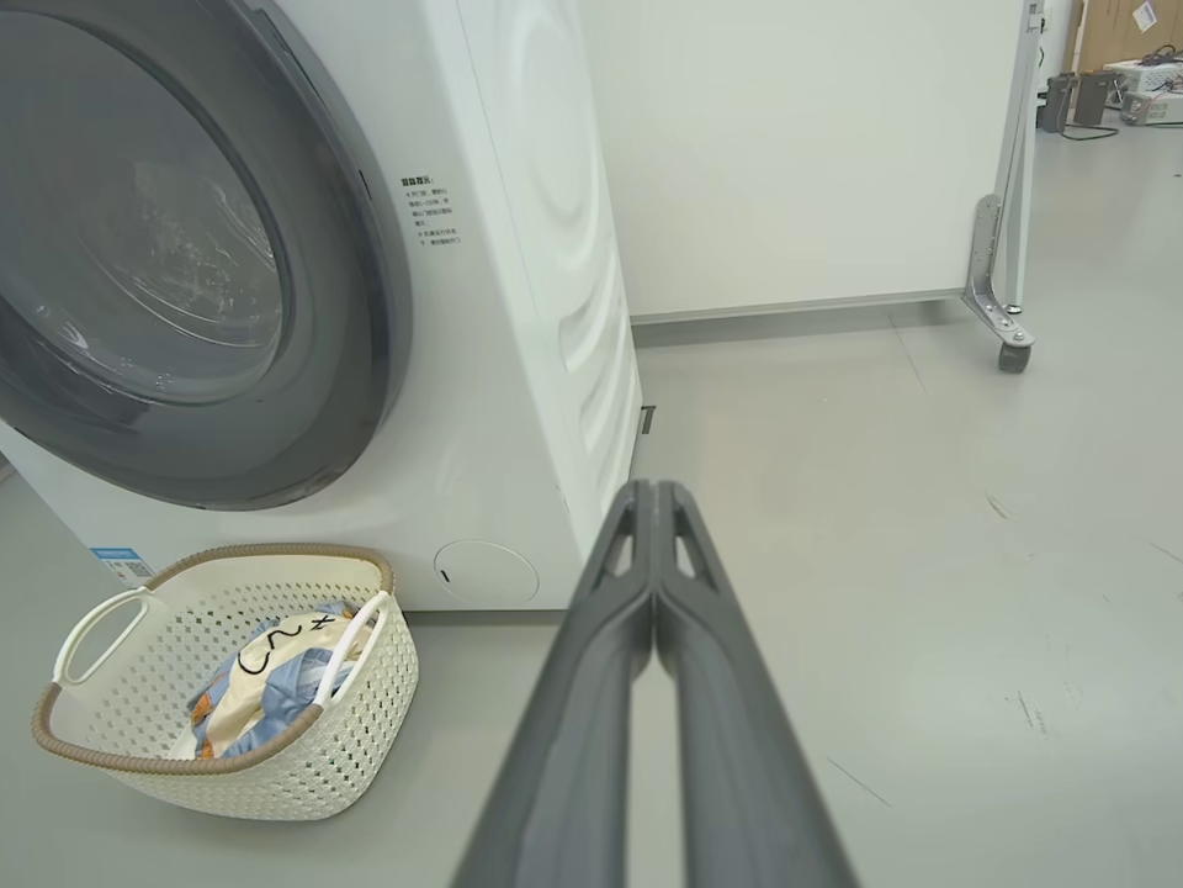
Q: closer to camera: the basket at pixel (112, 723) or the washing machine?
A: washing machine
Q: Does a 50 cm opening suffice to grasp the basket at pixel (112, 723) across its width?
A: Yes
